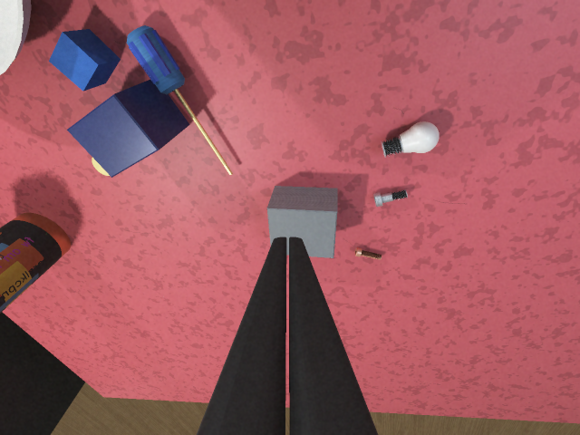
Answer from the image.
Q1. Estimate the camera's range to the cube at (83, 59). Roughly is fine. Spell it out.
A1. twenty centimetres

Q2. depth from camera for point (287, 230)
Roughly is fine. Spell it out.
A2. twenty-five centimetres

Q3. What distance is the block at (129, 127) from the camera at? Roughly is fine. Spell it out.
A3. twenty centimetres

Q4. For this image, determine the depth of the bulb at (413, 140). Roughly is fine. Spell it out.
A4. twenty-one centimetres

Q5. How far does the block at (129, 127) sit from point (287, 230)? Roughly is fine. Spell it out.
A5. fourteen centimetres

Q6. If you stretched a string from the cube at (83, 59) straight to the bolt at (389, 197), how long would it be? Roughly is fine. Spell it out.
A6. twenty-five centimetres

